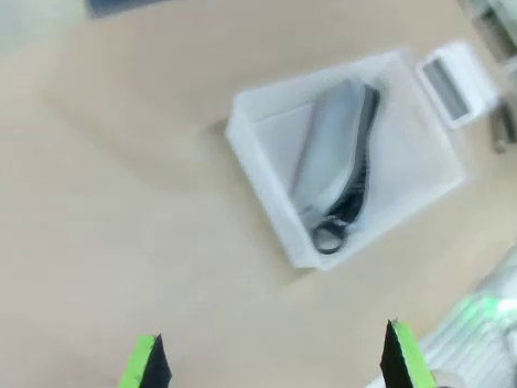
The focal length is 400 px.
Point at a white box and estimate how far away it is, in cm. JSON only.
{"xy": [415, 165], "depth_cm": 53.3}
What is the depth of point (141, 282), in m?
0.423
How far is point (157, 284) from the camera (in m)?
0.428
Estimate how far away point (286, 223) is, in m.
0.449
